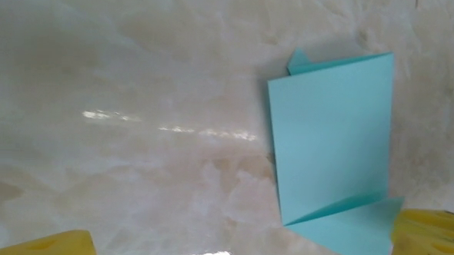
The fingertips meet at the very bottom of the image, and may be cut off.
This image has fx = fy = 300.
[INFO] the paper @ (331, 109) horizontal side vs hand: right
